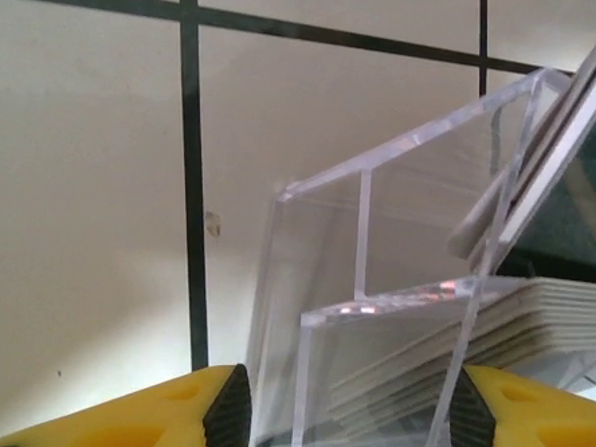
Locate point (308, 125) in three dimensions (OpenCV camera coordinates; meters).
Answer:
(0.003, -0.024, 0.129)

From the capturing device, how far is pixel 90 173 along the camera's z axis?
0.103 metres

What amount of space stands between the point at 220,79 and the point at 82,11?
0.096 ft

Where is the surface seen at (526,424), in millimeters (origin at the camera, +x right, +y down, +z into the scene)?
(30, 26, 68)

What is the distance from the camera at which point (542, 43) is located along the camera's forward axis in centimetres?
18.4

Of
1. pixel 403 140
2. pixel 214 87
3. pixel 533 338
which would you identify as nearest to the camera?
pixel 533 338

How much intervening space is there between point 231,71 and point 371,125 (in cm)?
4.3

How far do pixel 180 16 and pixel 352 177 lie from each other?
57 millimetres

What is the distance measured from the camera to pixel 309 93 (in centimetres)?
12.9

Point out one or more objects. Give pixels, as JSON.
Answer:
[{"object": "single clear box", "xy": [372, 316]}]

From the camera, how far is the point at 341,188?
0.137 metres

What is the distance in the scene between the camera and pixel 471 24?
16.1 cm

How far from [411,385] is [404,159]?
0.066m

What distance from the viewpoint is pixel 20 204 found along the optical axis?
3.81 inches

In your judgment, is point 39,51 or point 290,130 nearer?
point 39,51

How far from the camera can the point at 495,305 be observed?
0.093 meters

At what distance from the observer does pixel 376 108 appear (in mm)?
141
